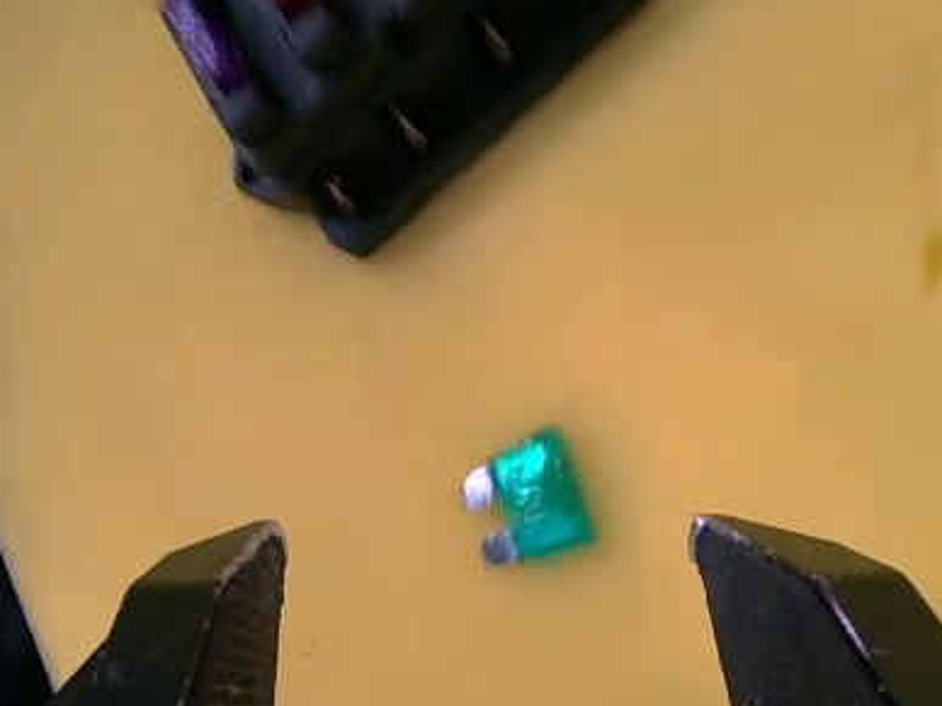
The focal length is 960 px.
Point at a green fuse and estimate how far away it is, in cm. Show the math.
Pixel: (532, 496)
Endpoints: (509, 451), (544, 556)
Span in pixels = √((544 - 509)² + (556 - 451)²) = 111 px
Actual span ≈ 1.6 cm
Depth = focal length × actual span / span in pixels = 960 × 1.6 / 111 = 13.8 cm
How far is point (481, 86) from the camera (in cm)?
14.5
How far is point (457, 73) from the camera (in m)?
0.143
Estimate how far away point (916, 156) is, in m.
0.123
